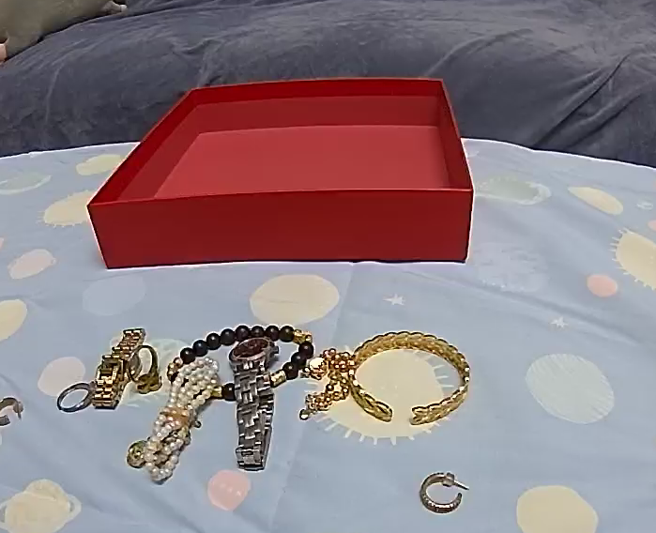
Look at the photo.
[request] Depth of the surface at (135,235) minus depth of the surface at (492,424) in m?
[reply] by 0.108 metres
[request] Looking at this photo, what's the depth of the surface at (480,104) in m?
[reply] It's roughly 0.902 metres from the lens.
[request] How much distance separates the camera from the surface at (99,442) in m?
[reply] Roughly 0.249 metres.
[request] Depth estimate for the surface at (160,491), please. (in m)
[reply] It's about 0.225 metres away.
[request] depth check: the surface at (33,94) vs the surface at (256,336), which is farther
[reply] The surface at (33,94) is the more distant one.
